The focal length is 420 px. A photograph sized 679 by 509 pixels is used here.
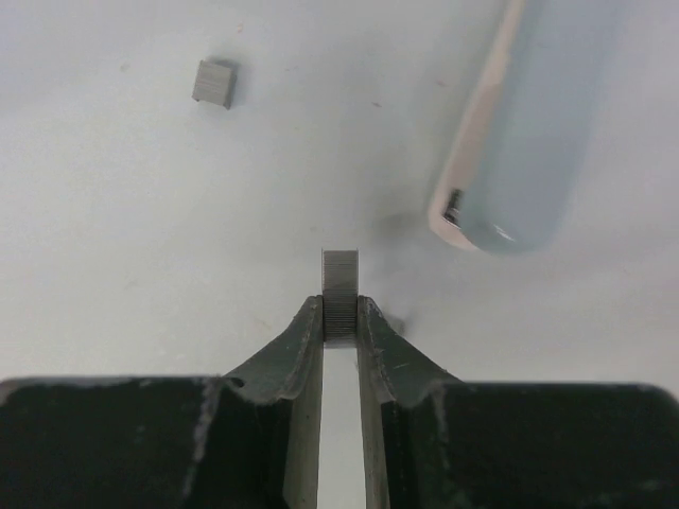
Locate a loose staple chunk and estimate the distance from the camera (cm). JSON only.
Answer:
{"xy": [214, 84], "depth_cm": 16.1}

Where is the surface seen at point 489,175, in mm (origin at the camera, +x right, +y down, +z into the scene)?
(45, -25, 127)

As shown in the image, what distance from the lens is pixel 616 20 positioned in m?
0.129

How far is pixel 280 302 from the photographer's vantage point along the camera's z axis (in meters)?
0.176

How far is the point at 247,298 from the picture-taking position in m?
0.175

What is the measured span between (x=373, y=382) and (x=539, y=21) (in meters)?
0.126

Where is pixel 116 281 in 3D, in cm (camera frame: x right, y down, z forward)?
(-9.5, 1.0, 17.2)

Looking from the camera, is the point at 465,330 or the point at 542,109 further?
the point at 465,330

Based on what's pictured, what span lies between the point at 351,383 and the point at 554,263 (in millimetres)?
103

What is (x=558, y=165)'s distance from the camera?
12.6 centimetres

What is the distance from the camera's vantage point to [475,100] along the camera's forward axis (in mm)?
169

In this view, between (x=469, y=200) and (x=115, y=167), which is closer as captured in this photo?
(x=469, y=200)

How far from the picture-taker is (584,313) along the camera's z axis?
0.184 m

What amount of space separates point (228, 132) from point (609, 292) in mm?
179

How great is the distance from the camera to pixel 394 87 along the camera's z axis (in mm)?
169

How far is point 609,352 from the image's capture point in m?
0.186

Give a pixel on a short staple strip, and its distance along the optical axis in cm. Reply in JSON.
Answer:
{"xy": [340, 278], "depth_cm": 15.5}

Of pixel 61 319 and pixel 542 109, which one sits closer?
pixel 542 109

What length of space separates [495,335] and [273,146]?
125 mm
